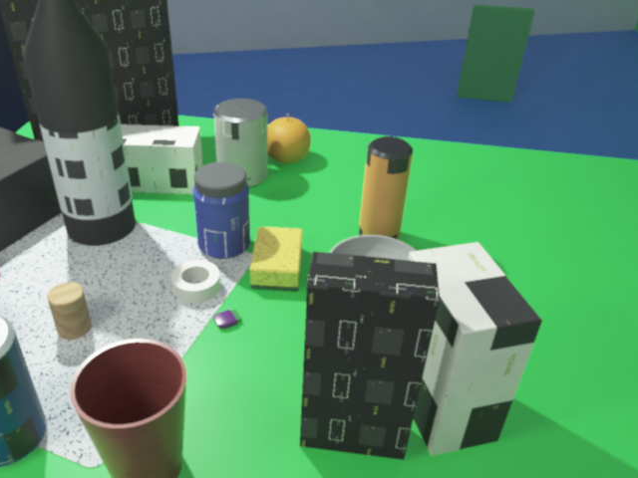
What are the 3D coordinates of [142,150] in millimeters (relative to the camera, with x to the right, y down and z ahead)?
(-240, -120, 809)

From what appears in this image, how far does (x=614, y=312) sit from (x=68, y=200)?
0.643 meters

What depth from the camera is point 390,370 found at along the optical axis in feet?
1.512

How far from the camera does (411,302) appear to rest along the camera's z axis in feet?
1.373

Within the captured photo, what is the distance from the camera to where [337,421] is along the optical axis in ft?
1.652

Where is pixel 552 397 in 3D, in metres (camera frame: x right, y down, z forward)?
(0.224, 0.152, 0.590)

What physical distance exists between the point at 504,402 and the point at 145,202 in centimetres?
54.1

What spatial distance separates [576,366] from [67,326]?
0.518 metres

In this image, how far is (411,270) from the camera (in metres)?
0.437

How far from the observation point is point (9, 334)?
455 millimetres

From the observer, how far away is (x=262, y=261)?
0.688m

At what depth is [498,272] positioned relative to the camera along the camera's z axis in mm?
500

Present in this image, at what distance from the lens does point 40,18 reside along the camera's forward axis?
0.600 meters

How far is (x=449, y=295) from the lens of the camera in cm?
47.4

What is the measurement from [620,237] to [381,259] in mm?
508

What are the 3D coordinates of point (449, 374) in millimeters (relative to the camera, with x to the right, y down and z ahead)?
(101, 106, 474)

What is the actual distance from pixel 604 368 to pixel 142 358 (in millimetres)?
455
